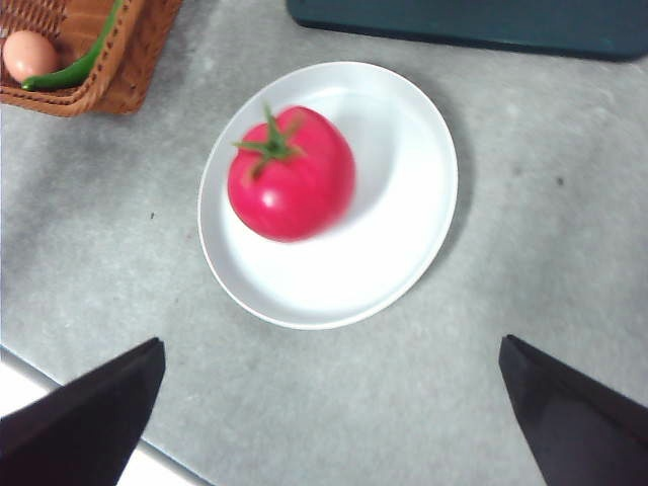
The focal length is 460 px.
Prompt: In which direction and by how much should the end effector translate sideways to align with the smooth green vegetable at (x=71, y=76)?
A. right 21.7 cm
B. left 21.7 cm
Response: B.

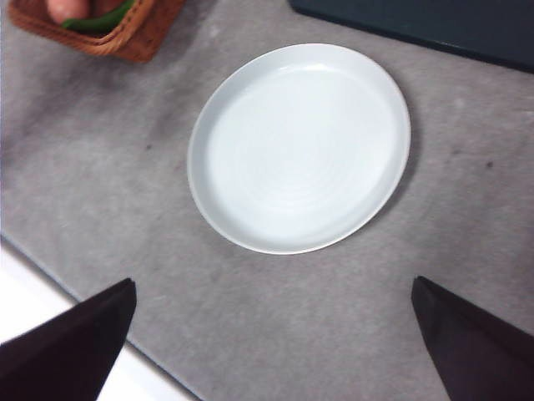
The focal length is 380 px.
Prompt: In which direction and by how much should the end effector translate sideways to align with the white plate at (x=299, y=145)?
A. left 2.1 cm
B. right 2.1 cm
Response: B.

